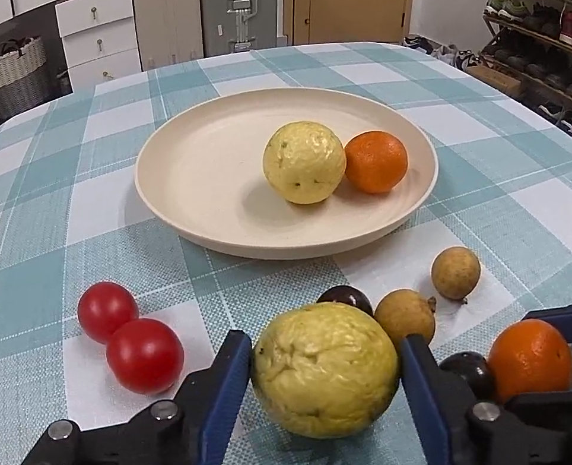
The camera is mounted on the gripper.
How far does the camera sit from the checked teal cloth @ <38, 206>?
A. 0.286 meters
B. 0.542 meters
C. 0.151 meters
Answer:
A. 0.286 meters
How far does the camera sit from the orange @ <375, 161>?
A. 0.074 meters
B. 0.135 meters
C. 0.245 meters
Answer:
C. 0.245 meters
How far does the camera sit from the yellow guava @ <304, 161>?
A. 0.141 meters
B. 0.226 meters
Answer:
B. 0.226 meters
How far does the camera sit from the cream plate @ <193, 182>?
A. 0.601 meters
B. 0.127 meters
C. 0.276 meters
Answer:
C. 0.276 meters
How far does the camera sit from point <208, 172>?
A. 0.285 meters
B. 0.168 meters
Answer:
A. 0.285 meters
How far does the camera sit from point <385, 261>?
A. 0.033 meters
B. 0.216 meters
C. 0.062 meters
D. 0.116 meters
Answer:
B. 0.216 meters
